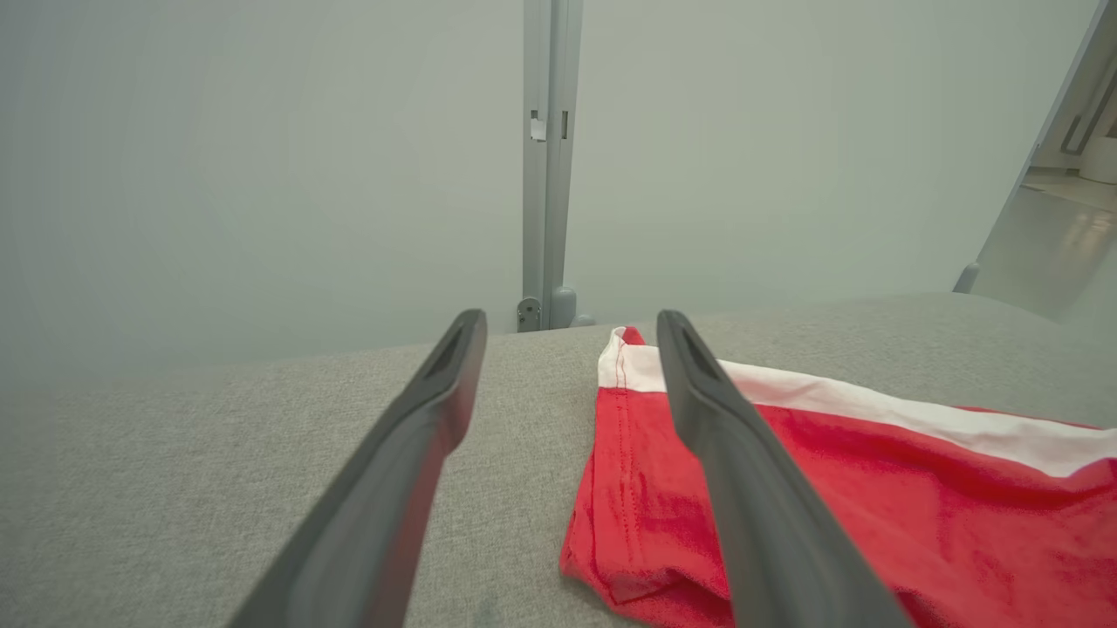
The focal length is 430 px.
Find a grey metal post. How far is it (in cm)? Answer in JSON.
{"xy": [537, 157], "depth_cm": 56.3}
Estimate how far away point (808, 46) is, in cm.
59.3
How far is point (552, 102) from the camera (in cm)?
54.2
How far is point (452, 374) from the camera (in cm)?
8.4
